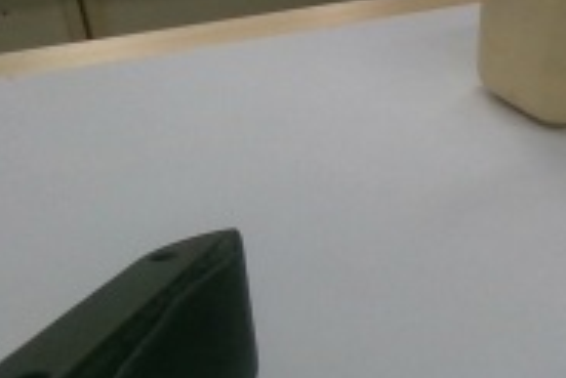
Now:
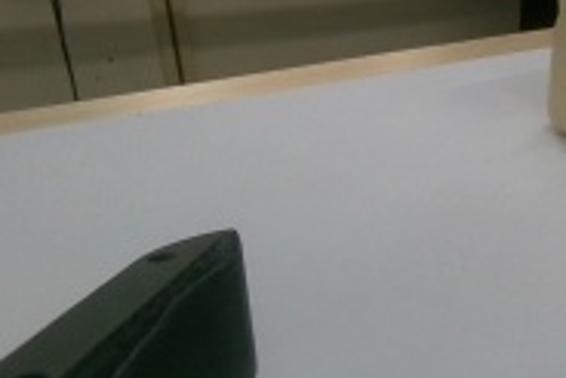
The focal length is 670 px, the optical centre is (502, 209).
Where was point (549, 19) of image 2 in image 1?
out of view
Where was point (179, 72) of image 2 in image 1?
[86, 26]
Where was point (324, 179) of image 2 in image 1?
[229, 151]
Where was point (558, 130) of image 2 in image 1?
[489, 93]
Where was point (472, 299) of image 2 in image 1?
[394, 285]
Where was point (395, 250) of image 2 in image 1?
[308, 231]
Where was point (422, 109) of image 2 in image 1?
[342, 70]
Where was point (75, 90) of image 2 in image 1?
out of view
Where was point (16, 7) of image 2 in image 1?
out of view
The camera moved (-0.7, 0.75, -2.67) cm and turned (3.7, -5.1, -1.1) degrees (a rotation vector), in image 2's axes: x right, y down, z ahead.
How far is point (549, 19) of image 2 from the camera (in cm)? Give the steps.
Match in image 1: out of view, so can't triangulate
Depth: about 160.7 cm
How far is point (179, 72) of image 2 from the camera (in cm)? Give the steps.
Match in image 1: (86, 26)
Lens distortion: small
Without the rotation = (86, 26) rotated by (-3.7, 5.1, 1.1) degrees = (173, 73)
Disparity in x = 173 - 179 = -6 px, too small to triangulate
Depth: about 145.9 cm
